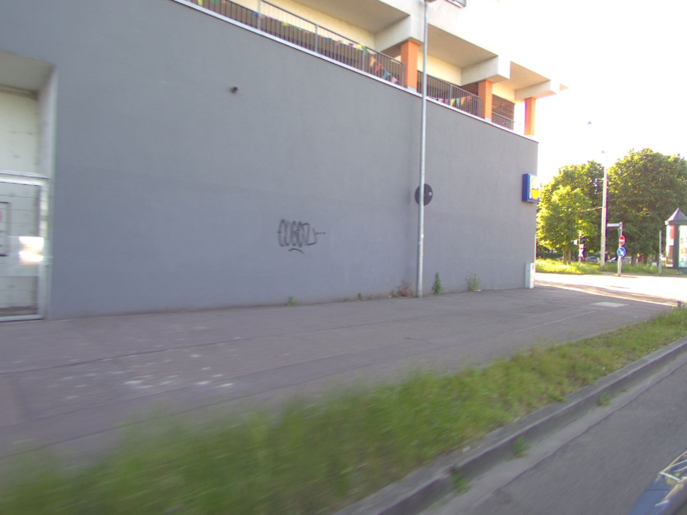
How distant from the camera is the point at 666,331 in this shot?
8.64m

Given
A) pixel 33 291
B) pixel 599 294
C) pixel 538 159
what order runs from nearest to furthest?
pixel 33 291 < pixel 599 294 < pixel 538 159

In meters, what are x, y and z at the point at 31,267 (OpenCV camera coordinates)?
(-5.84, 0.19, 8.06)

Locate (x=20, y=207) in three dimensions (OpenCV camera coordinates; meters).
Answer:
(-5.97, -0.88, 7.94)

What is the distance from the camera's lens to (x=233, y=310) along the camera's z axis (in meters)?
8.51

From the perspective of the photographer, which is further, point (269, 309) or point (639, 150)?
point (639, 150)

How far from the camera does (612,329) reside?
27.8 feet

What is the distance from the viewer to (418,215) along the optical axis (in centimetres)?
1292

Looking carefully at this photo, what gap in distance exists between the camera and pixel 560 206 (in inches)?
1923

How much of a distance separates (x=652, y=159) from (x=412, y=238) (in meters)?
50.5

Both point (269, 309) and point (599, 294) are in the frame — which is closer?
point (269, 309)

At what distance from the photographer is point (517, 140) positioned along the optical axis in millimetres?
17048

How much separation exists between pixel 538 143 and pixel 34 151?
664 inches

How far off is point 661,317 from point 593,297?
4.26m

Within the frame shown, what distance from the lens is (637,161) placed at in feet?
166

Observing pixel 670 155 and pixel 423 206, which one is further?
pixel 670 155

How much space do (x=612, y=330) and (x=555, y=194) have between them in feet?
179

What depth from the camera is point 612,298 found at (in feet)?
46.4

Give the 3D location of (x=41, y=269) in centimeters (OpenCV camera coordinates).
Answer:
(-480, 19, 686)

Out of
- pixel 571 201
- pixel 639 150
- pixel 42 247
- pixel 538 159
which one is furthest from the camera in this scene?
pixel 639 150

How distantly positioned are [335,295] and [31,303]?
6.37 metres

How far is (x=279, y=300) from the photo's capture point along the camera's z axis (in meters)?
9.86

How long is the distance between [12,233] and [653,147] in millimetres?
57683
